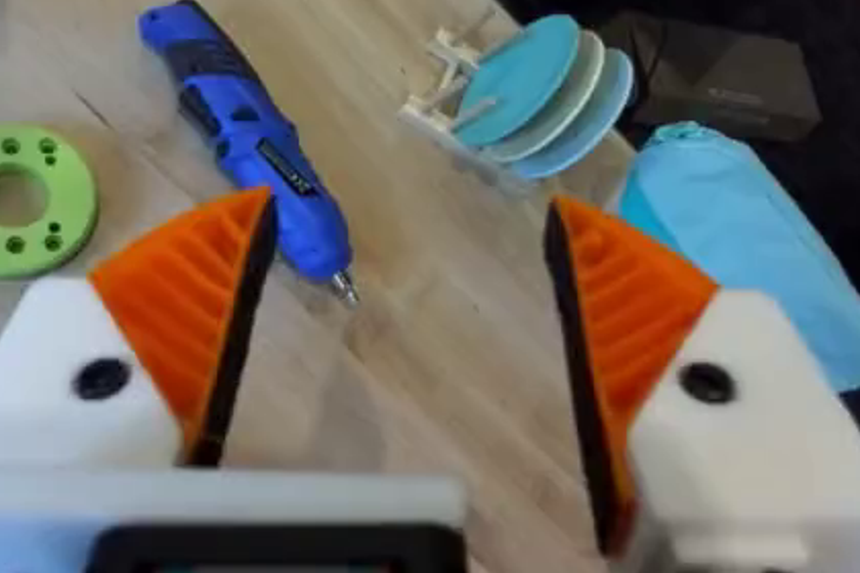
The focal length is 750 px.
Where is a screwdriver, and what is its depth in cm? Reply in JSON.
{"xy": [246, 146], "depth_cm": 47.5}
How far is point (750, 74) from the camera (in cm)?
217.8
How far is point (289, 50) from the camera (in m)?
0.556
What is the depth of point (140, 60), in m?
0.505
